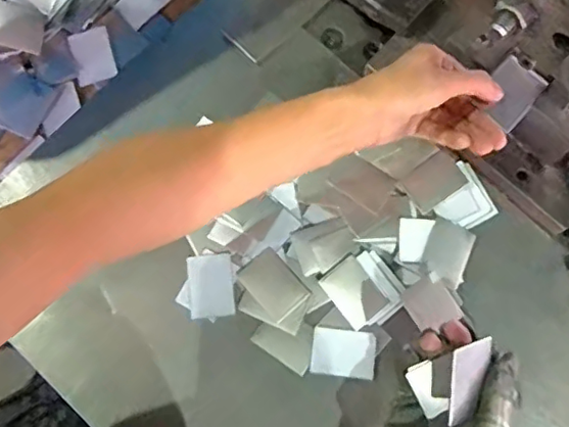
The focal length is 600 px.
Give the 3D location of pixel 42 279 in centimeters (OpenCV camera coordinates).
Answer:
(-12.6, 3.4, 31.2)

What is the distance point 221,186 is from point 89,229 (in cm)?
7.9

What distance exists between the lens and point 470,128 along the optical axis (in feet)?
1.347

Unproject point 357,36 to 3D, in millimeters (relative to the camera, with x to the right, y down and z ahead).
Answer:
(64, -155, 523)

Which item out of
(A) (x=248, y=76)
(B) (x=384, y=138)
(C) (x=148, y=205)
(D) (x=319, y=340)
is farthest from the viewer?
(A) (x=248, y=76)

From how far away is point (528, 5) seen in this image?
0.936ft

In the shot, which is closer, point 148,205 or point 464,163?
point 148,205

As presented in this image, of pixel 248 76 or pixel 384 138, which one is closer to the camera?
pixel 384 138

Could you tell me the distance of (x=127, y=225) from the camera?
33.7 centimetres

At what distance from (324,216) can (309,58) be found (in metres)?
0.146

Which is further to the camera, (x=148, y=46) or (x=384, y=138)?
(x=148, y=46)

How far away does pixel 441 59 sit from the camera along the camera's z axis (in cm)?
40.8

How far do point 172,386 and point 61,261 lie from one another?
0.172 m

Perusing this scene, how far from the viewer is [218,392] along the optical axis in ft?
1.471

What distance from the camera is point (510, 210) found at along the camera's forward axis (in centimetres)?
48.0

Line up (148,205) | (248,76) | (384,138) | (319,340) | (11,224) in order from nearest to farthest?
1. (11,224)
2. (148,205)
3. (384,138)
4. (319,340)
5. (248,76)

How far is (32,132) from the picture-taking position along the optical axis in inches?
20.18

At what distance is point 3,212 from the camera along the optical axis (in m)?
0.300

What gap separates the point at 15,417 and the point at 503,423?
0.415 m

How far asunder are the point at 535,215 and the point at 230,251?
0.246 metres

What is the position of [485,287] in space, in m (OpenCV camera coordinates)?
(0.161, 0.059, 0.474)

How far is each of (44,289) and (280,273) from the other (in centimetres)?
19.3

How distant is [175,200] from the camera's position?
0.348 m
